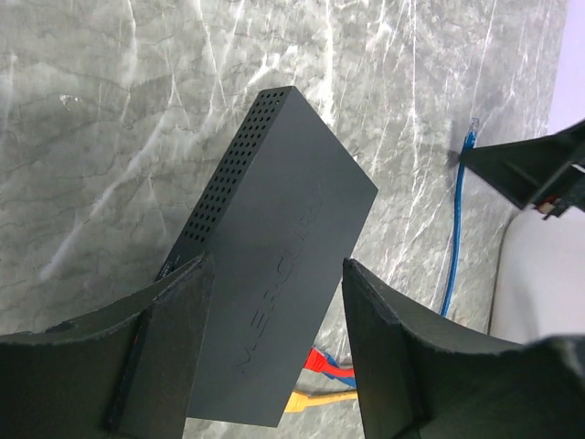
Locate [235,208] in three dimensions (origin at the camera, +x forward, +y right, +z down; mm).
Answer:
(159, -25, -6)

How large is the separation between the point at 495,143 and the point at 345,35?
332 mm

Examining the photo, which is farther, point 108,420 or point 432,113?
point 432,113

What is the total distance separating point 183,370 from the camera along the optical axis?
11.1 centimetres

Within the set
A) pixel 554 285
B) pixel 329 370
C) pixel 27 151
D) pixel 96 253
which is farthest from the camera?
pixel 554 285

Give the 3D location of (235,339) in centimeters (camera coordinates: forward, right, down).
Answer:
(17.1, -2.7, 5.6)

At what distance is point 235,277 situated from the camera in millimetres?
165

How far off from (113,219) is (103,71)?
58mm

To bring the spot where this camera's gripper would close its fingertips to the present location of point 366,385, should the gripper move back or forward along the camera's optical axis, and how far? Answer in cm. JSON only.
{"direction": "back", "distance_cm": 4.5}

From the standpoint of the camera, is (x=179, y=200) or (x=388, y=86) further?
(x=388, y=86)

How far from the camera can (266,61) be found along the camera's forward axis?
189mm

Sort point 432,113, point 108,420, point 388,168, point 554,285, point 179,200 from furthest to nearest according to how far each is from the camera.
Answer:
point 554,285, point 432,113, point 388,168, point 179,200, point 108,420

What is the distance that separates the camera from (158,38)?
149mm

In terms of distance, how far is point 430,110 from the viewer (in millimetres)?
326

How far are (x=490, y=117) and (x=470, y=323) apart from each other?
0.284 m

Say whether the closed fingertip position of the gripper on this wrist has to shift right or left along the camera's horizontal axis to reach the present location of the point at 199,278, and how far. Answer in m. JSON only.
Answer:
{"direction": "left", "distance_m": 0.027}

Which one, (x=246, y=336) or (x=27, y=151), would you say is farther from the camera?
(x=246, y=336)

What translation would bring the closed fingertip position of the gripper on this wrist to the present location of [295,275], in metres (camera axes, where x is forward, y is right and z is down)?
(0.043, 0.008, 0.011)

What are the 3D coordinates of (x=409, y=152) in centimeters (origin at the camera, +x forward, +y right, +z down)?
(31.0, 10.2, -6.0)

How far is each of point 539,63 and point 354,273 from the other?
623 mm

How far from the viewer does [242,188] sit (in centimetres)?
16.0

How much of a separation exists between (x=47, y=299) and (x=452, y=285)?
0.407 metres

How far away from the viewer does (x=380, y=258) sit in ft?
0.998

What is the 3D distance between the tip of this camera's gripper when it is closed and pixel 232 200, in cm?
3.4

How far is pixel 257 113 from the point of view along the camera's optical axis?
178 millimetres

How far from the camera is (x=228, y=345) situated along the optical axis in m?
0.168

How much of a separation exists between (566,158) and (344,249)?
218mm
